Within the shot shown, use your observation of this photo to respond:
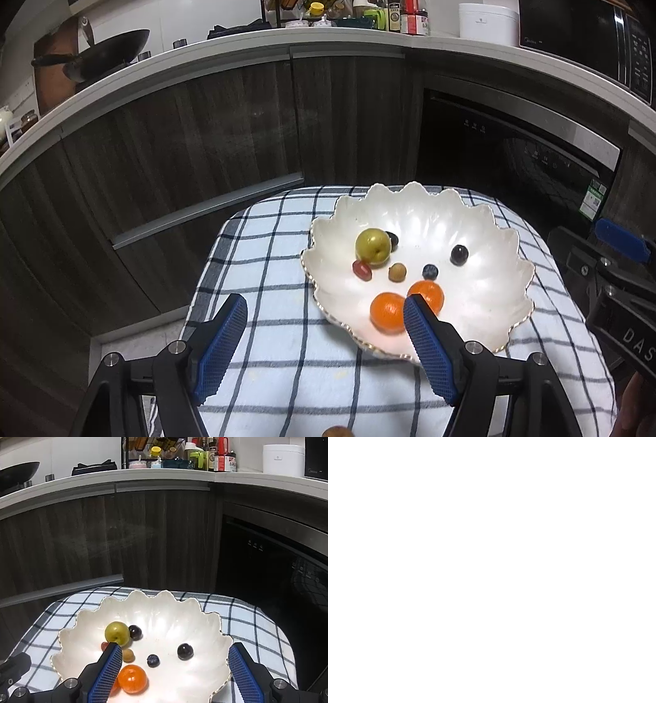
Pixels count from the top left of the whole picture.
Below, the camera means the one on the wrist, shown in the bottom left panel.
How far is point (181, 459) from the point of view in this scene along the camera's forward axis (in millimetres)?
665

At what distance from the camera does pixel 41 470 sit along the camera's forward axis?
875 millimetres

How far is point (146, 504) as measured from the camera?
657mm

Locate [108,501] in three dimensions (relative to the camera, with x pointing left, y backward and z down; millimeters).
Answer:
(189, -610, -238)

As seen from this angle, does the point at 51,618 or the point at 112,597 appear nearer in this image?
the point at 112,597

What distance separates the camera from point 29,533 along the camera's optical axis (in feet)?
1.794

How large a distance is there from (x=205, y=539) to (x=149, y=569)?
0.262 m

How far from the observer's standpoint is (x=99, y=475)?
1.778 feet

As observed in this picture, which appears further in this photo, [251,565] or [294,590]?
[251,565]

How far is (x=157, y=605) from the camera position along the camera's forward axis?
39.1 cm

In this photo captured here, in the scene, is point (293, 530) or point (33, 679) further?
point (293, 530)

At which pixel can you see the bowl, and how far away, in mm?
(213, 637), 303 mm

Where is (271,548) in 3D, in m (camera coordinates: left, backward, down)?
(-0.317, -0.506, -0.071)

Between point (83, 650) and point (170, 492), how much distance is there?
1.911 ft

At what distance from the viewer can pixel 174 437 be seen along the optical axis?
891 mm

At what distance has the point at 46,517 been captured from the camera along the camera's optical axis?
0.552m

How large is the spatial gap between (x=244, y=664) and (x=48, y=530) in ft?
2.262

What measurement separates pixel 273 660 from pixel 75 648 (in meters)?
0.363
